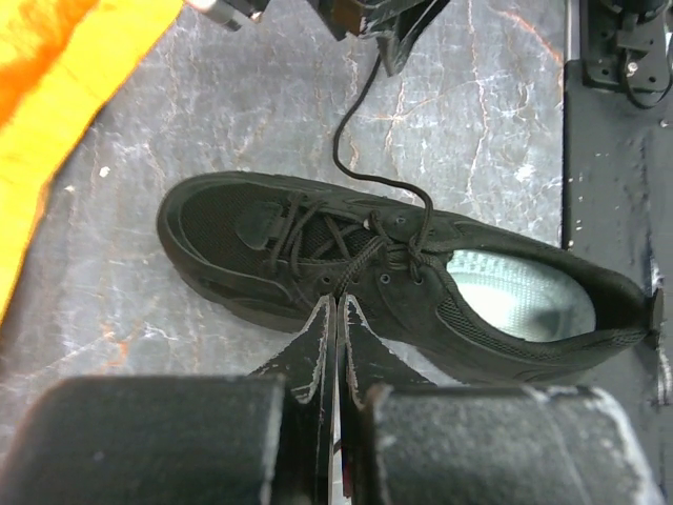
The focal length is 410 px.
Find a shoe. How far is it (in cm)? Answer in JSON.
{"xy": [501, 307], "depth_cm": 24.2}
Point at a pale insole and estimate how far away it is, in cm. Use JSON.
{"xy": [527, 299], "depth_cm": 24.4}
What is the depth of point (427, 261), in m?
0.187
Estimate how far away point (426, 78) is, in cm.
34.6
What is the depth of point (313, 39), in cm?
35.3
